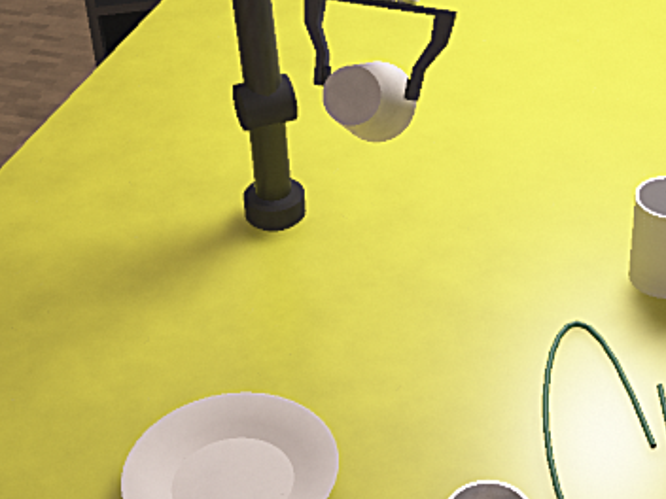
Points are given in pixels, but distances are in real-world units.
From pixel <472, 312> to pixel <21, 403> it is 46cm.
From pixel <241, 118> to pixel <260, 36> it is 10cm.
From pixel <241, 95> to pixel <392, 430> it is 40cm.
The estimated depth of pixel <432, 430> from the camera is 132cm.
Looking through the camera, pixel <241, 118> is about 151cm away.
